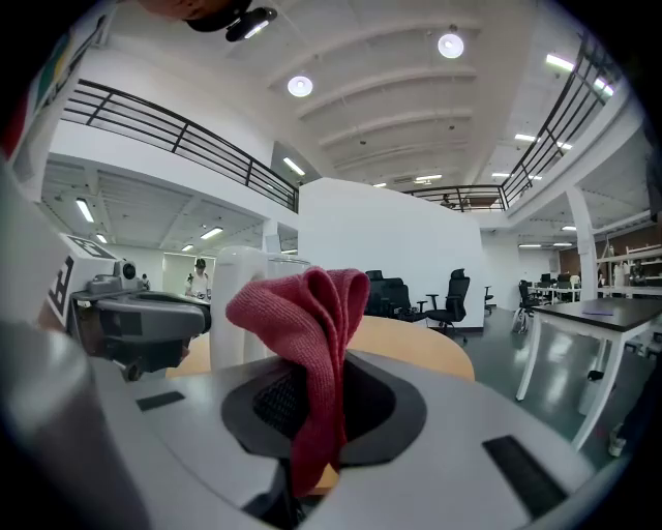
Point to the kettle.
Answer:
[230,293]

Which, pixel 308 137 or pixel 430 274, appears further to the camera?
pixel 308 137

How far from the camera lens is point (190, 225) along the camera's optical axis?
3309 millimetres

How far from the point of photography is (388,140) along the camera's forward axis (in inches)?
182.03

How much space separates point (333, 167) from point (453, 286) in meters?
6.534

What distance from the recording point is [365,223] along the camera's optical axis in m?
3.181

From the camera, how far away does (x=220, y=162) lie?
7.474ft

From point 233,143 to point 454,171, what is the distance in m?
8.340

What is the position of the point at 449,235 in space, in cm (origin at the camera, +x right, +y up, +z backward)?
(232.1, 71.0, -251.0)

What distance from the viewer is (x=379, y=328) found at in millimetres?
761

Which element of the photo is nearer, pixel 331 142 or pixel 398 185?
pixel 331 142

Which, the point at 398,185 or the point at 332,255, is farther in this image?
the point at 398,185

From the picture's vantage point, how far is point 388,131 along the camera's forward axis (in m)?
4.263

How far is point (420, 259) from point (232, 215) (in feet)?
13.608

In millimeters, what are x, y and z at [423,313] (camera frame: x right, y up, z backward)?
(1540, -648, -2251)

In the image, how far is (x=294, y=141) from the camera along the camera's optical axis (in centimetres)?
400.1

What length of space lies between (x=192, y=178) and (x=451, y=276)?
4649 millimetres

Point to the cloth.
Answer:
(304, 311)

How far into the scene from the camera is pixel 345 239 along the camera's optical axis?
3.346 metres
